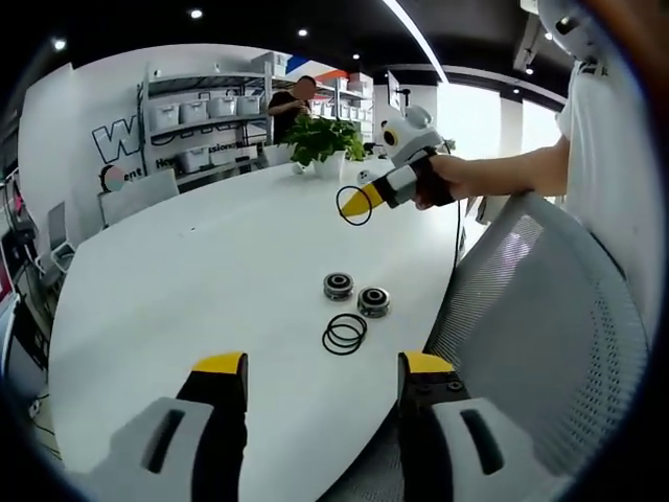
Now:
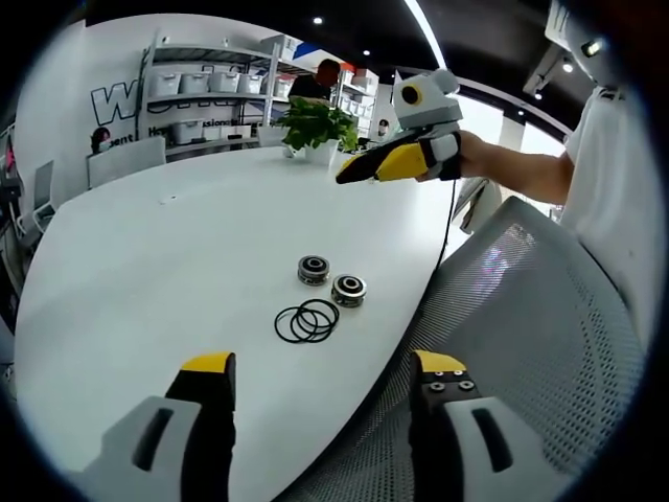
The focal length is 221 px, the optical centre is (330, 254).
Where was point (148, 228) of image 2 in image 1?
[173, 262]
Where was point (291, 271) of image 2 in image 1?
[317, 290]
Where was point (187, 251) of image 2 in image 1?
[215, 281]
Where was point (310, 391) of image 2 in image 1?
[346, 399]
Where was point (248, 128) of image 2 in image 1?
[253, 148]
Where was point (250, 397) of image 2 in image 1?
[291, 410]
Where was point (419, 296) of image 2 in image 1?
[441, 298]
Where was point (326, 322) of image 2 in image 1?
[355, 334]
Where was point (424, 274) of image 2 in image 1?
[444, 275]
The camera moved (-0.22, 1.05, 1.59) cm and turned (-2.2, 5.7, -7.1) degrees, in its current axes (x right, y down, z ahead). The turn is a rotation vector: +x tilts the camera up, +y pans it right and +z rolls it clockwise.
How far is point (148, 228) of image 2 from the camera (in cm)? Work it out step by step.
In image 1: (173, 262)
Lens distortion: too large to triangulate
Depth ~ 32.6 cm
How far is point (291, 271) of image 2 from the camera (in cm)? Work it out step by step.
In image 1: (317, 290)
Lens distortion: small
Without the rotation = (317, 290) rotated by (2.2, -5.7, 7.1) degrees = (291, 278)
Disparity in y = 278 - 271 = 7 px, too small to triangulate
Depth ~ 29.8 cm
